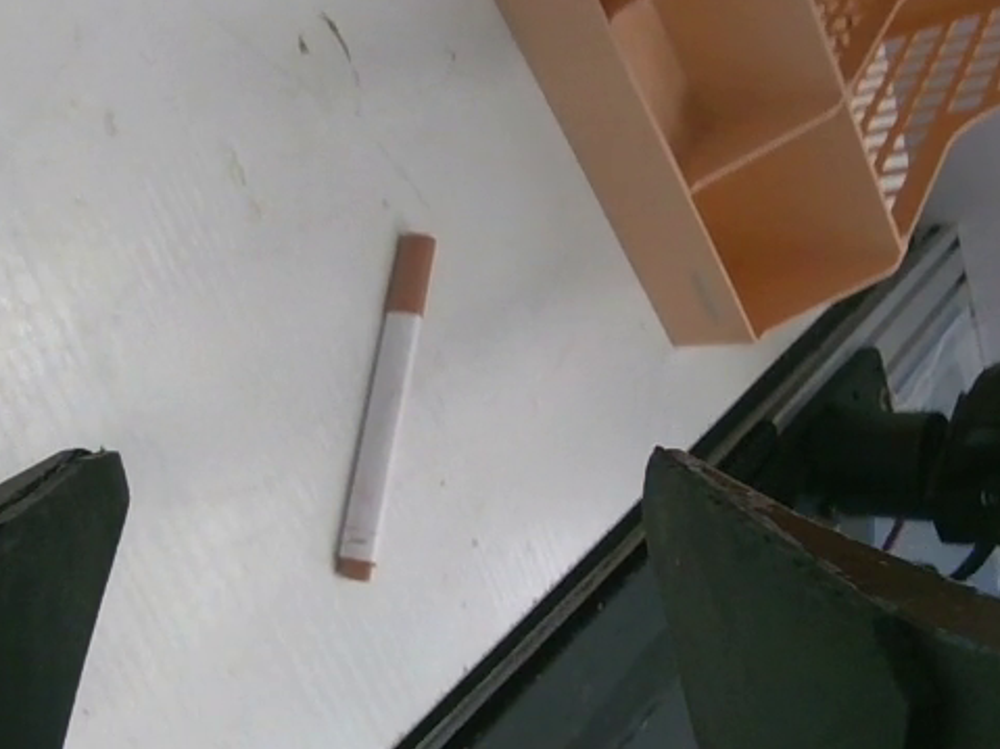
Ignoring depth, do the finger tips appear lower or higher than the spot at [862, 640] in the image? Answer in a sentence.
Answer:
The finger tips are higher in the image.
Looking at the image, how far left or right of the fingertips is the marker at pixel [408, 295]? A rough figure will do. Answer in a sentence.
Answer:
With respect to the gripper tips, the lateral displacement of the marker is 8 millimeters to the right.
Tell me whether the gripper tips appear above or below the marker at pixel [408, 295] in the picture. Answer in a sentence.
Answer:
The gripper tips appear below the marker at pixel [408, 295] in the picture.
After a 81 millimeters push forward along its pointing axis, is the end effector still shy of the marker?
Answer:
Yes.
